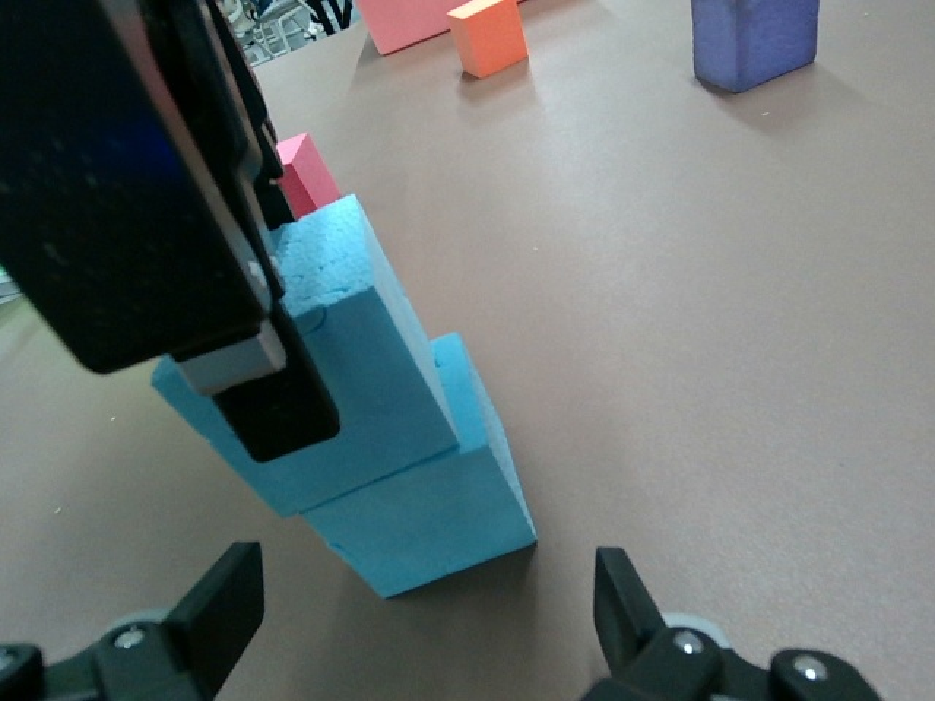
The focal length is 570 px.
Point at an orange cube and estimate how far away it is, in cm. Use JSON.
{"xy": [488, 35], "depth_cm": 58.3}
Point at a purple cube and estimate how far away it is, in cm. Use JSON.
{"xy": [751, 43], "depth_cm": 37.3}
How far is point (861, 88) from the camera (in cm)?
35.3
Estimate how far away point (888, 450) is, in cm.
18.8
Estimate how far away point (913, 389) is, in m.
0.201
